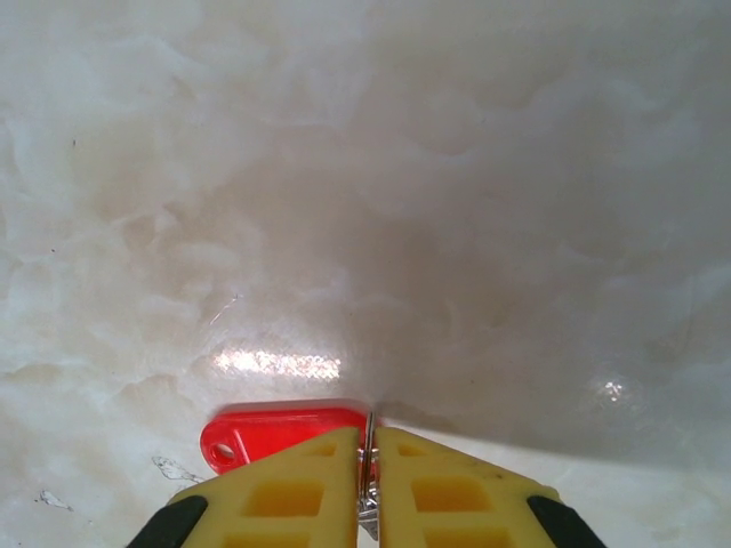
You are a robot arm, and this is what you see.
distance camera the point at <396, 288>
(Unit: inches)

Around 3.6 in.

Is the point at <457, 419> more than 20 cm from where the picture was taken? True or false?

False.

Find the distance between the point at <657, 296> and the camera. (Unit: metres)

Around 0.081 m.

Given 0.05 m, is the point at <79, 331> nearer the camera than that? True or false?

False.

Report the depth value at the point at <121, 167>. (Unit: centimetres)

Around 9.8 cm.

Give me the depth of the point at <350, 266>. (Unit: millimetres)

Around 93 mm.

